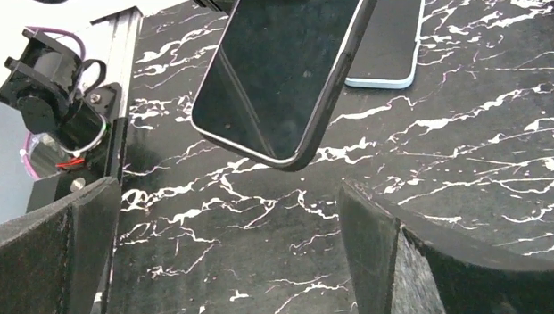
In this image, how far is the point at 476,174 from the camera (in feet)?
1.137

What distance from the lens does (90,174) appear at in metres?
0.460

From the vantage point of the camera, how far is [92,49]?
0.631 m

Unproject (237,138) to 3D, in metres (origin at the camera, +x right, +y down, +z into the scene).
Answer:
(-0.019, -0.009, 0.187)

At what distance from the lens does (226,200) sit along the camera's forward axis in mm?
395

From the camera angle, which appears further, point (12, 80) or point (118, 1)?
point (118, 1)

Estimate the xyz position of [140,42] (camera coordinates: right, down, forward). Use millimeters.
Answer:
(-222, -186, 604)

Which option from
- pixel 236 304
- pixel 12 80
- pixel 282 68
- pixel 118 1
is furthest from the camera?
pixel 118 1

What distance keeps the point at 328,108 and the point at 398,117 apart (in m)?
0.247

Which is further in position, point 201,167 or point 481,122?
point 201,167

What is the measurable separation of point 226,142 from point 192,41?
42.5cm

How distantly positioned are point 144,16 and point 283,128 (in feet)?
1.876

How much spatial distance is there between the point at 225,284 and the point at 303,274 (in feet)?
0.232

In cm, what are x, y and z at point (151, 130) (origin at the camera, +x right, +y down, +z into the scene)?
(-16.1, -3.3, 48.1)

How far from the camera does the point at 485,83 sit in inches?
15.62

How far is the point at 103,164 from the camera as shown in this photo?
18.26 inches

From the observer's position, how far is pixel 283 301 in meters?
0.326

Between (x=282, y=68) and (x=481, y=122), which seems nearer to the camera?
(x=282, y=68)

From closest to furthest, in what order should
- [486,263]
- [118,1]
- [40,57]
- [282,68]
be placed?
[486,263] < [282,68] < [40,57] < [118,1]

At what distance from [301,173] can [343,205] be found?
24.5 cm

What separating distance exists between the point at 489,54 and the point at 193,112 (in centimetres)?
35.0

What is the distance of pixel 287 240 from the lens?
0.355m

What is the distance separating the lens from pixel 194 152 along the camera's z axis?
44.1 cm
